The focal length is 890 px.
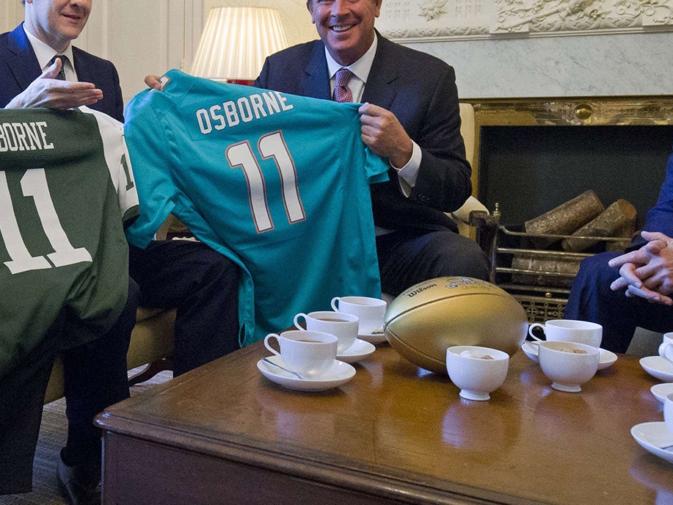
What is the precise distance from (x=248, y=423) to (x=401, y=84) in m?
1.56

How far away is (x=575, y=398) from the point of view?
4.58 ft

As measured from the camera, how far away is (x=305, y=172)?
231 cm

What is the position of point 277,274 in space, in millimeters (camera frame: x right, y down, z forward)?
(-155, 55, 2281)

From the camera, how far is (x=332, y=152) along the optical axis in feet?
7.63

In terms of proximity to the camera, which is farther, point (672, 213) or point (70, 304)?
point (672, 213)

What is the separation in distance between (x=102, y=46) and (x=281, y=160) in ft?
9.35

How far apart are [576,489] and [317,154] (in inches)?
55.5

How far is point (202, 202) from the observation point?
2237mm

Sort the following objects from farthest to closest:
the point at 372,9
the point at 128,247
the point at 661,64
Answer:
the point at 661,64 > the point at 372,9 > the point at 128,247

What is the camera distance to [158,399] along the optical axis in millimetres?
1256

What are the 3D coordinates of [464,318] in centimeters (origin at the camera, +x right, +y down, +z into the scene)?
(19, 10, 144)

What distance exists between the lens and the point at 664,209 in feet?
7.93

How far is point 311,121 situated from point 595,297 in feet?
2.65

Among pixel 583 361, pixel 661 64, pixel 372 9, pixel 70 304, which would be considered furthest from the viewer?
pixel 661 64

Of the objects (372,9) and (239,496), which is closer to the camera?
(239,496)

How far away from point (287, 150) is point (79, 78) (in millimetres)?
680

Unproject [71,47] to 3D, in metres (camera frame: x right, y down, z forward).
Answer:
(-0.77, -0.60, 2.49)

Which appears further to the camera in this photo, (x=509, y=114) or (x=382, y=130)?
(x=509, y=114)

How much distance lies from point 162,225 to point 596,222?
192cm

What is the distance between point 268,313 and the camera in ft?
7.58

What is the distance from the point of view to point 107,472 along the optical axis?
47.4 inches

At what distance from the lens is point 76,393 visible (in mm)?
1958
